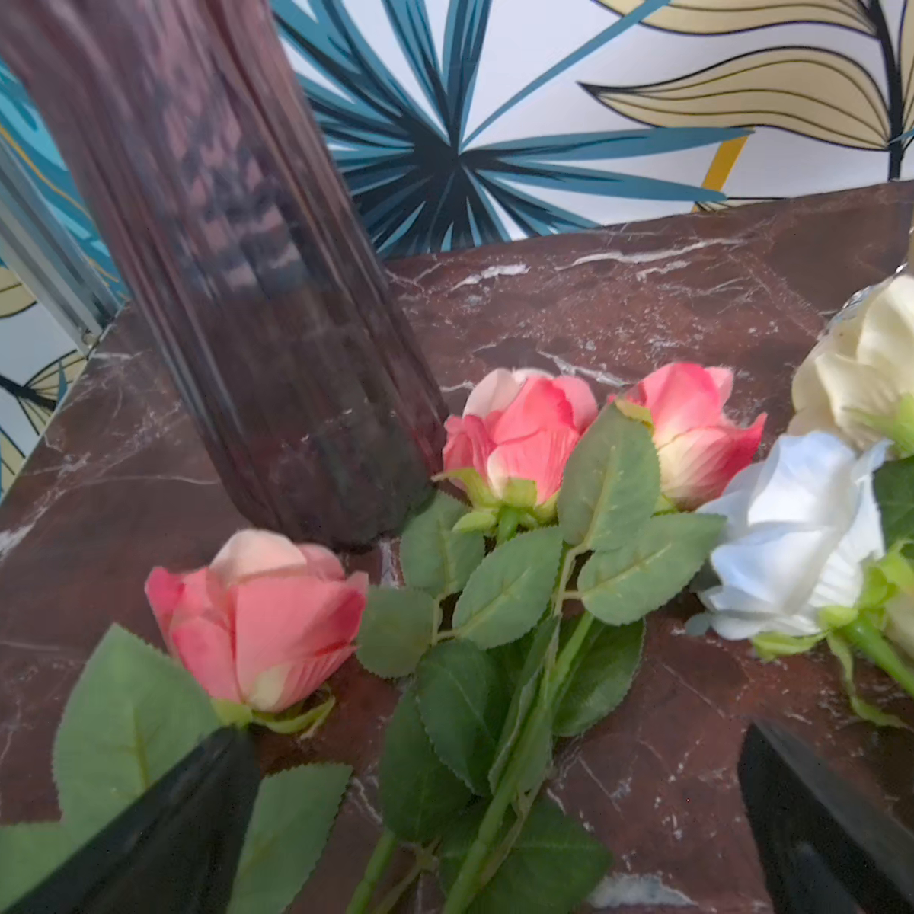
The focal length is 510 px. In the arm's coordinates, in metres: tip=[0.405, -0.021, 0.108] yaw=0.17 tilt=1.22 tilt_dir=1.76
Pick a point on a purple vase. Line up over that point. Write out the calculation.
Purple vase: pixel (256, 302)
Where the gripper would land: (518, 830)
Offset right in the picture ≈ -0.068 m
Offset up in the picture ≈ 0.105 m
Picture right, in the arm's axes = (cos(yaw), sin(yaw)) = (cos(0.17), sin(0.17)) = (0.986, 0.169)
Picture up, in the arm's axes = (-sin(yaw), cos(yaw)) = (-0.169, 0.986)
Move = offset right × picture right + offset up × picture up = -0.068 × (0.986, 0.169) + 0.105 × (-0.169, 0.986) = (-0.085, 0.092) m
New position = tip + move = (0.405, -0.021) + (-0.085, 0.092) = (0.320, 0.071) m
Length of the move = √((-0.085)² + 0.092²) = 0.125 m
Lined up before moving (within 0.02 m)? 0.125 ≥ 0.02, so no
